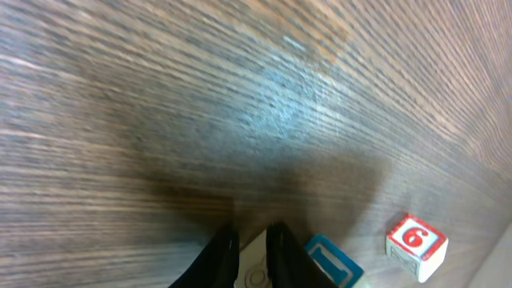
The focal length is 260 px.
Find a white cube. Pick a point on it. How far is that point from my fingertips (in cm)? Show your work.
Where the fingertips would meet: pixel (253, 236), depth ≈ 9.5 cm
White cube: pixel (417, 243), depth ≈ 18.4 cm
Ahead = object depth − fingertip depth = 18.4 − 9.5 = 8.9 cm
Right of the fingertips ≈ 11.6 cm
Down from the fingertips ≈ 3.7 cm
Distance = √(ahead² + right² + down²) = √(8.9² + 11.6² + 3.7²) = 15.1 cm
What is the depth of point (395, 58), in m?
0.116
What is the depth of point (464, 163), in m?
0.229
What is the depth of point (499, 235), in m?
0.564
